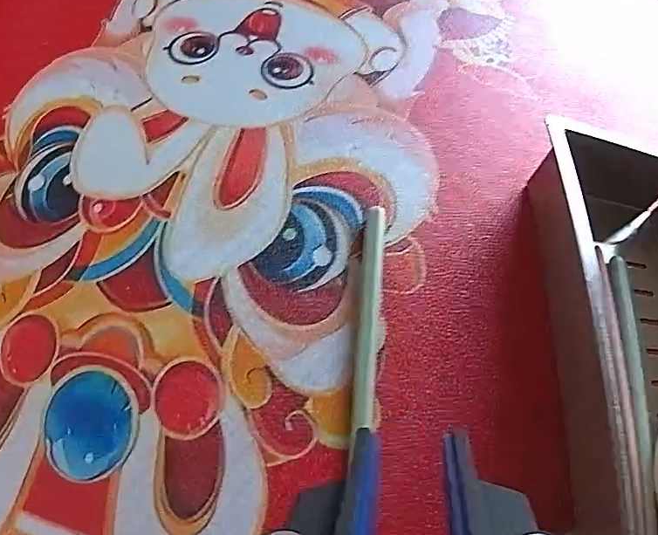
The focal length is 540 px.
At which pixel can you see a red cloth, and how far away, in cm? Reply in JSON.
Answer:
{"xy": [586, 14], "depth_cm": 36.7}

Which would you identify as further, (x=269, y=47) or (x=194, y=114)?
(x=269, y=47)

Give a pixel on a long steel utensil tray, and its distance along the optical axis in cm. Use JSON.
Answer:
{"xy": [595, 267], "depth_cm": 18.2}

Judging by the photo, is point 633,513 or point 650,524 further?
point 650,524

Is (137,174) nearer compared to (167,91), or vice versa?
(137,174)

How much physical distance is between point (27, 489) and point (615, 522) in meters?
0.20

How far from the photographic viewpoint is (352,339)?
0.647ft

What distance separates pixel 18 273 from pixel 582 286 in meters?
0.22

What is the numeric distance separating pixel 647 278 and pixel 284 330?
0.593 ft

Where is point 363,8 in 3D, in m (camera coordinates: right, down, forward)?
(0.017, -0.160, 0.305)

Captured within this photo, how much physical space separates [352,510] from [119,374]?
119mm

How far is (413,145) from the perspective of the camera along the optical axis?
25.2 centimetres

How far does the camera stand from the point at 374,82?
270mm

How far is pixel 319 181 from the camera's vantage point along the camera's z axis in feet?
0.76

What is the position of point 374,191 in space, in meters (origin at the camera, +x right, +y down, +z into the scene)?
(0.020, -0.033, 0.233)

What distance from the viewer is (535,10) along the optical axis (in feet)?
1.15

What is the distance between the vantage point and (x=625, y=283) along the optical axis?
22.4cm

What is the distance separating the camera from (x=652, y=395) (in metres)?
0.20

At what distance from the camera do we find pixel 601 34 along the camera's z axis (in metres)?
0.35
